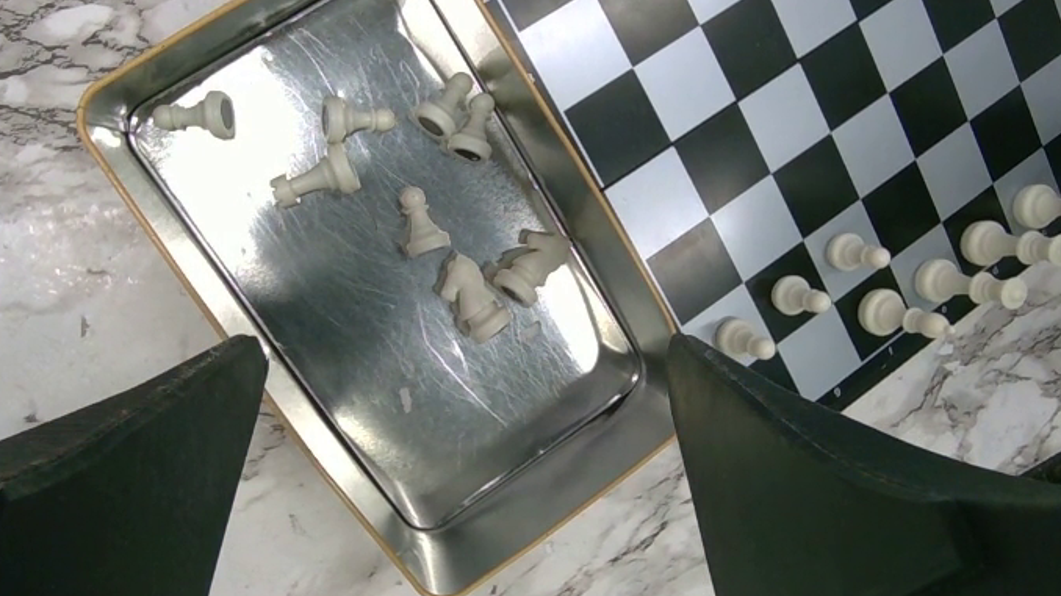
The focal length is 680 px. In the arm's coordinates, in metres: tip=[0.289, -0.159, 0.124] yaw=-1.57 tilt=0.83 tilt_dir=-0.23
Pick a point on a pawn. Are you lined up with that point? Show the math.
Pawn: at (427, 236)
Spot straight below the gripper: (406, 296)
Error right in the picture ~ 0.007 m
Error up in the picture ~ 0.022 m
Picture right, in the arm's axes = (cos(yaw), sin(yaw)) = (cos(-1.57), sin(-1.57)) = (0.001, -1.000)
Picture up, in the arm's axes = (-sin(yaw), cos(yaw)) = (1.000, 0.001)
Move = error right * picture right + error up * picture up = 0.007 * (0.001, -1.000) + 0.022 * (1.000, 0.001) = (0.022, -0.007) m
Target = tip + move = (0.289, -0.159) + (0.022, -0.007) = (0.311, -0.166) m
Length of the move = sqrt(0.022**2 + (-0.007)**2) = 0.023 m
Lined up (within 0.02 m)? 0.023 >= 0.02, so no
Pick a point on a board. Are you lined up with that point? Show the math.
Board: at (847, 57)
Spot straight below the gripper: (406, 296)
Error right in the picture ~ 0.174 m
Error up in the picture ~ 0.092 m
Picture right, in the arm's axes = (cos(yaw), sin(yaw)) = (cos(-1.57), sin(-1.57)) = (0.001, -1.000)
Picture up, in the arm's axes = (-sin(yaw), cos(yaw)) = (1.000, 0.001)
Move = error right * picture right + error up * picture up = 0.174 * (0.001, -1.000) + 0.092 * (1.000, 0.001) = (0.092, -0.174) m
Target = tip + move = (0.289, -0.159) + (0.092, -0.174) = (0.381, -0.333) m
Length of the move = sqrt(0.092**2 + (-0.174)**2) = 0.197 m
Lined up (within 0.02 m)? 0.197 >= 0.02, so no
